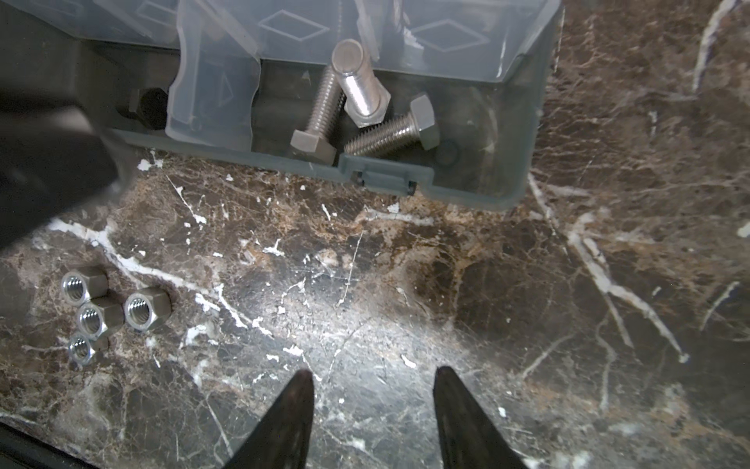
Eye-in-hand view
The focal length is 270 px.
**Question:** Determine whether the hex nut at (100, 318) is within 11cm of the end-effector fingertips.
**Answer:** No.

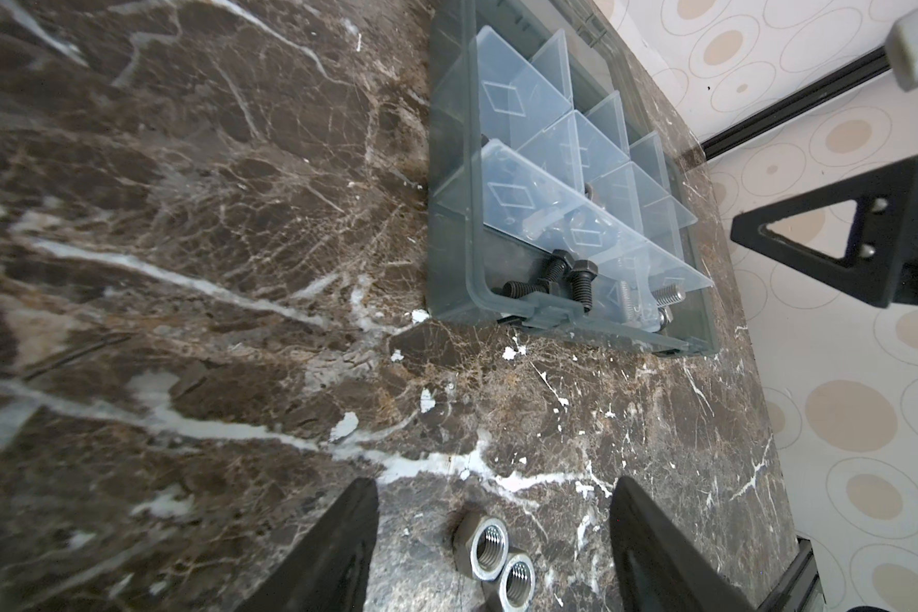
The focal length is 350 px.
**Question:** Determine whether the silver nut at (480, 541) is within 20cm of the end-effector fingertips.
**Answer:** Yes.

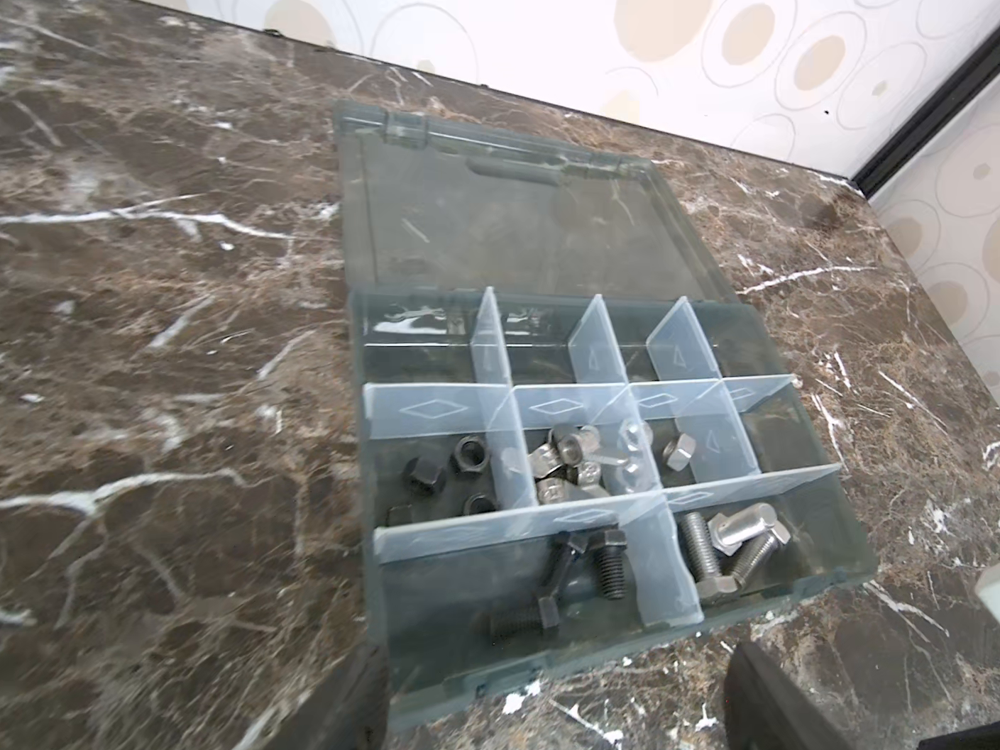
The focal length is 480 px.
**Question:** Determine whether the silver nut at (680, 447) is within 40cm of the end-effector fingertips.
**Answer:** Yes.

